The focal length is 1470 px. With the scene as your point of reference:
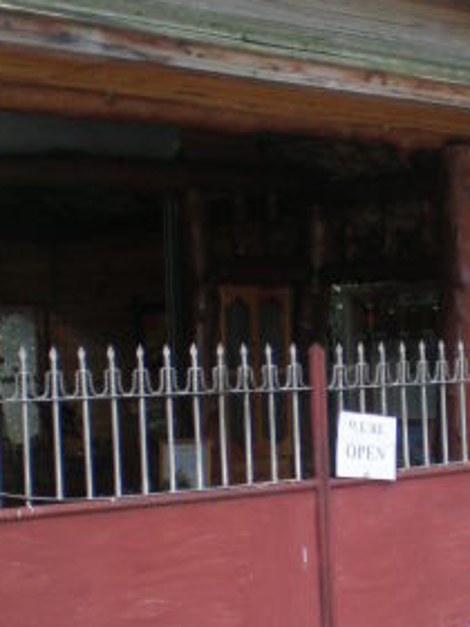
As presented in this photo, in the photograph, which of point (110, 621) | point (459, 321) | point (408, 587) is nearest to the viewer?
point (110, 621)

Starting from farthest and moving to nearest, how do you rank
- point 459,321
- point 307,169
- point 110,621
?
point 307,169 > point 459,321 > point 110,621

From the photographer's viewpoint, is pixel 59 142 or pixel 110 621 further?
pixel 59 142

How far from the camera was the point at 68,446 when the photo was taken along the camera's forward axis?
1024 cm

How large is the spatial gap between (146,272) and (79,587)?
535 centimetres

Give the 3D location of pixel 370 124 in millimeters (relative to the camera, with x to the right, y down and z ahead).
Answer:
(733, -1017, 8036)

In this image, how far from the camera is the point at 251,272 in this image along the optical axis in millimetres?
10093

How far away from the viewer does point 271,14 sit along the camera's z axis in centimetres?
702

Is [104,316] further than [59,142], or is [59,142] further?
[104,316]

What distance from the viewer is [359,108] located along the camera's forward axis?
7.58 meters

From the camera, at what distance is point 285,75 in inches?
249

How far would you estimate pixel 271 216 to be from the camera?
10250mm

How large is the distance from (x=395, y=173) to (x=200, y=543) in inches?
163

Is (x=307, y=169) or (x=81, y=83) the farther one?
(x=307, y=169)

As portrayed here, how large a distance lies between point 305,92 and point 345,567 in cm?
225

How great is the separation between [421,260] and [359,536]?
9.78 feet

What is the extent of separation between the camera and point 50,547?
5.48 m

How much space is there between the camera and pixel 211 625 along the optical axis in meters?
5.97

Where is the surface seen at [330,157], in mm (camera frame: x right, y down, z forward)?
(631, -1024, 9835)

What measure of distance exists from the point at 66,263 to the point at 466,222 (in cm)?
359

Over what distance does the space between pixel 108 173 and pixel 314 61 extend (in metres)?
3.03

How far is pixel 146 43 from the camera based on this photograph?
588 cm

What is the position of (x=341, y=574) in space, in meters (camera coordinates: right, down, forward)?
(0.47, 1.17, 6.52)
